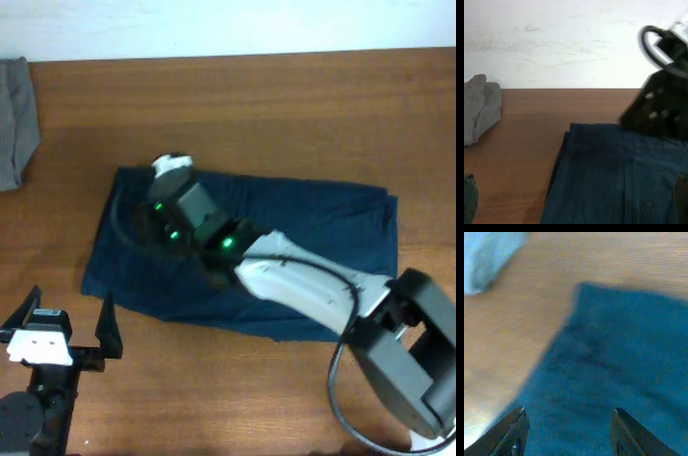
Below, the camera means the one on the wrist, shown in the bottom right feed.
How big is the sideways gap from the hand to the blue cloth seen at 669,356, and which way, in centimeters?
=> 8.9 cm right or so.
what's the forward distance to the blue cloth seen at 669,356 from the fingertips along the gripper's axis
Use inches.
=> Something like 3.4 in.
